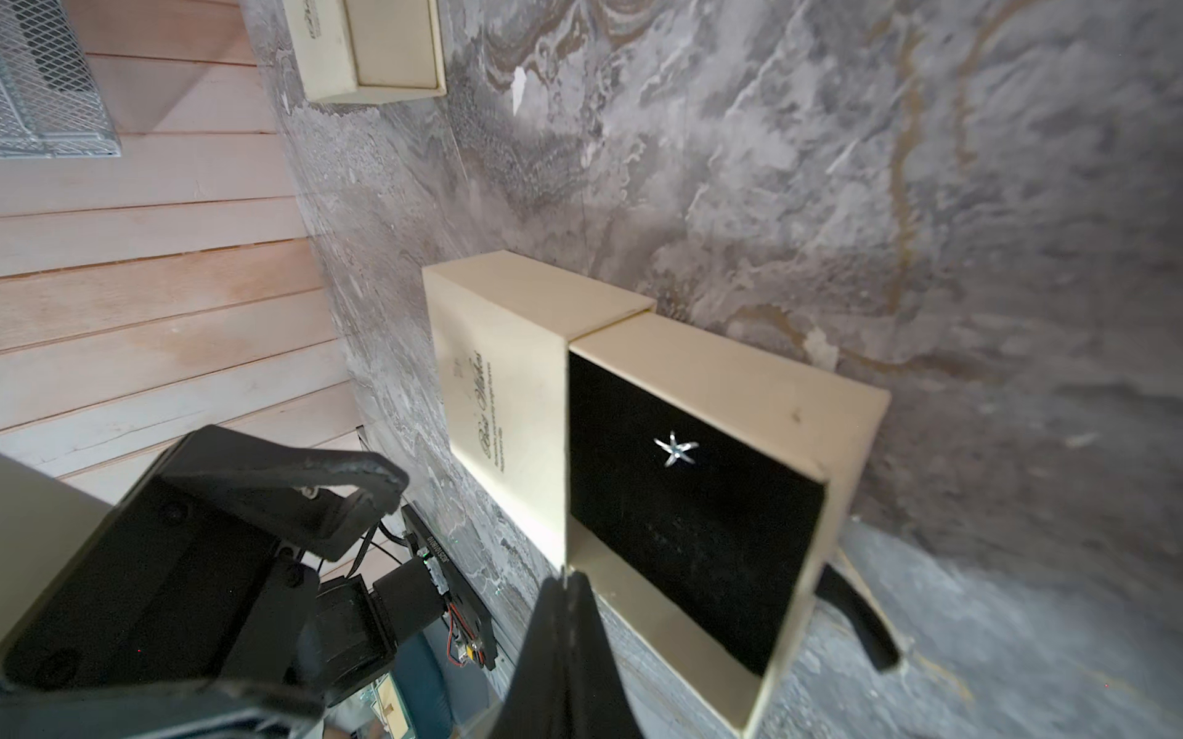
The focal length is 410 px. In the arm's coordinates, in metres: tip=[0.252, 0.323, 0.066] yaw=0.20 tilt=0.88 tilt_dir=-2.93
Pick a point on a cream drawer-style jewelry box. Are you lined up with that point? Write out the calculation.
Cream drawer-style jewelry box: pixel (667, 452)
Going straight down, the gripper lands at: (656, 530)
Error right in the picture ≈ 0.000 m
Error up in the picture ≈ 0.025 m
Picture right, in the arm's axes = (cos(yaw), sin(yaw)) = (cos(0.20), sin(0.20)) = (0.980, 0.199)
Picture up, in the arm's axes = (-sin(yaw), cos(yaw)) = (-0.199, 0.980)
Move = error right × picture right + error up × picture up = 0.000 × (0.980, 0.199) + 0.025 × (-0.199, 0.980) = (-0.005, 0.025) m
Target = tip + move = (0.252, 0.323) + (-0.005, 0.025) = (0.247, 0.348) m
Length of the move = √((-0.005)² + 0.025²) = 0.025 m
Lined up (within 0.02 m)? 0.025 ≥ 0.02, so no
